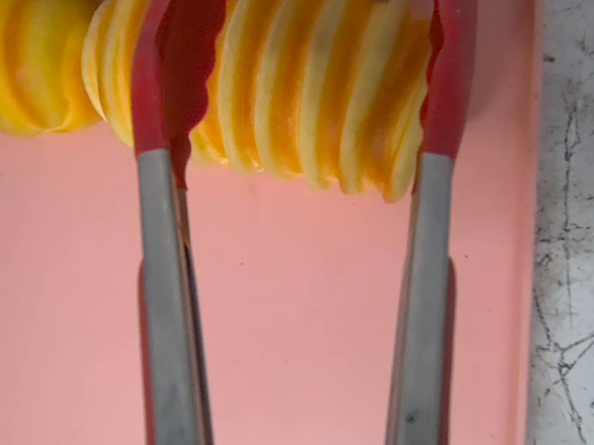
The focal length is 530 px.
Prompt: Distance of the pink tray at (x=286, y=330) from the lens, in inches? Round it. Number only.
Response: 8

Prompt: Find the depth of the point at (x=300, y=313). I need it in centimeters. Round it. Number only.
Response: 21

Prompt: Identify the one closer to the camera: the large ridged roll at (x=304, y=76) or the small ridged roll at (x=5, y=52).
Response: large ridged roll

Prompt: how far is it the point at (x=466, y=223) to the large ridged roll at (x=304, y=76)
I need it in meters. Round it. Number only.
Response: 0.07

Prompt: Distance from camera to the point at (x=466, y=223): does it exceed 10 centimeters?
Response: Yep

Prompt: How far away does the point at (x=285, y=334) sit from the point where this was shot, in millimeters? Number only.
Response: 209

